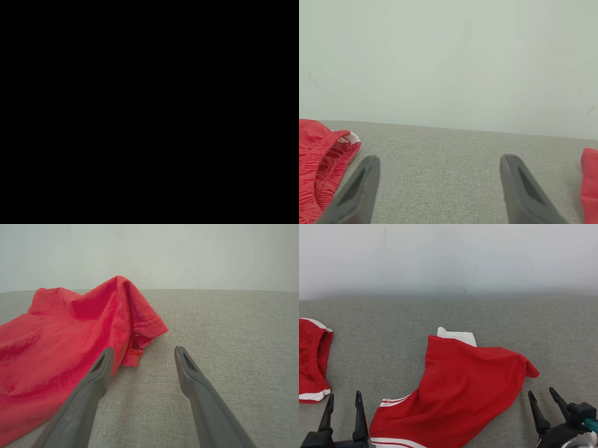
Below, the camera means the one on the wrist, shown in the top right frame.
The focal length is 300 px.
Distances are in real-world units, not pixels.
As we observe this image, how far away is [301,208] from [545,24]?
1.726 feet

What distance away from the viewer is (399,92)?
650mm

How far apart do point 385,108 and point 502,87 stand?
25.6cm

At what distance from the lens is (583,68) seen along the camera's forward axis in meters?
0.613

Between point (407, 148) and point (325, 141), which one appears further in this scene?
point (407, 148)

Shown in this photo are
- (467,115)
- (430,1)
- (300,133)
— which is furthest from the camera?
(467,115)

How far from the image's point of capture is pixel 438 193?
30.7cm

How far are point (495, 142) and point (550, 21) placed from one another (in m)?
0.287

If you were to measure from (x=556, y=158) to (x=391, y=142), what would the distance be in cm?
22.5

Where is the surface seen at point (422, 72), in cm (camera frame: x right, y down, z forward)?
(-5.4, -8.1, 63.3)

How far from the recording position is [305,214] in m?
0.219

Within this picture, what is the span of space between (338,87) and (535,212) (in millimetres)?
639

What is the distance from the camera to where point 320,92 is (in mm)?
659

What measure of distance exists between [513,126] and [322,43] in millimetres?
435

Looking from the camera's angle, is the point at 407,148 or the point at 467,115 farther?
the point at 467,115

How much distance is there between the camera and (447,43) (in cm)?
61.3

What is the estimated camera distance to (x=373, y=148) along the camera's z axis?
40.1 cm

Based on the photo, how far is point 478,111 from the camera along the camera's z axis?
0.654 meters

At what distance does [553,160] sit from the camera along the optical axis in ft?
1.276

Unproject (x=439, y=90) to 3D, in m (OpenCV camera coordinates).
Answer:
(-0.019, -0.046, 0.643)

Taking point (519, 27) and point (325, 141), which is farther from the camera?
point (519, 27)

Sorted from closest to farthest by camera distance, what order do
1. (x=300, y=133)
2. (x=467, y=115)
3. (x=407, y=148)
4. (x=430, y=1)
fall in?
(x=300, y=133)
(x=407, y=148)
(x=430, y=1)
(x=467, y=115)

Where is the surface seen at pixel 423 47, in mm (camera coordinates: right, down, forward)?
(-50, -126, 618)
